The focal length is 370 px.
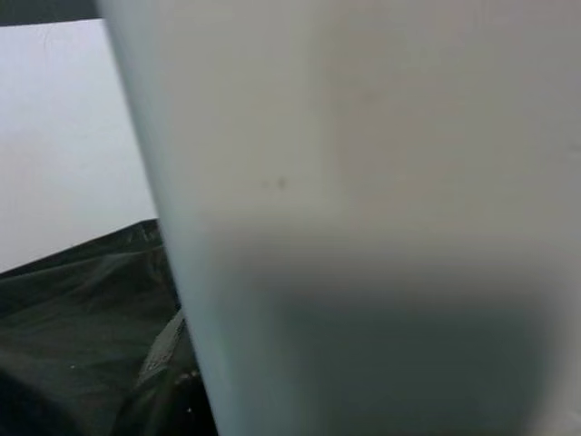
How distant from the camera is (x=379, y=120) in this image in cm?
6.3

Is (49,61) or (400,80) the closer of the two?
(400,80)

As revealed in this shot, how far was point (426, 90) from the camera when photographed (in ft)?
0.201

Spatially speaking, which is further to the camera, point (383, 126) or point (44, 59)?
point (44, 59)

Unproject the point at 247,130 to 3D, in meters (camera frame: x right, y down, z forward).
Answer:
(-0.009, -0.015, 0.064)

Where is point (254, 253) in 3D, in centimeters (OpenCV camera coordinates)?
(-0.8, 0.7, 6.9)

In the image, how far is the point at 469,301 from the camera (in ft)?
0.230

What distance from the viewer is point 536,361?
0.068 metres

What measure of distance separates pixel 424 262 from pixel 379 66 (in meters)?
0.036

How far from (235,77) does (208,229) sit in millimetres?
27

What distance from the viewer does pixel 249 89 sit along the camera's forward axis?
0.062m

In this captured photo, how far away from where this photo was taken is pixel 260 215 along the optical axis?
68 mm

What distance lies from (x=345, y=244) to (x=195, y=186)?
0.030 metres

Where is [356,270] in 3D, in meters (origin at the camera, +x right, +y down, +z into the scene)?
(0.012, 0.010, 0.071)

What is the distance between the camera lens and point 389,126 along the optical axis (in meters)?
0.063

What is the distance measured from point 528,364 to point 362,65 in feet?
0.206

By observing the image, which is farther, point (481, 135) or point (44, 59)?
point (44, 59)

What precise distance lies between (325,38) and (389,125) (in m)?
0.018

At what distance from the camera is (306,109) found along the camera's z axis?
0.063 m

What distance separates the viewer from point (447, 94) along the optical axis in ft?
0.199

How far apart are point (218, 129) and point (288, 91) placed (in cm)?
1.4
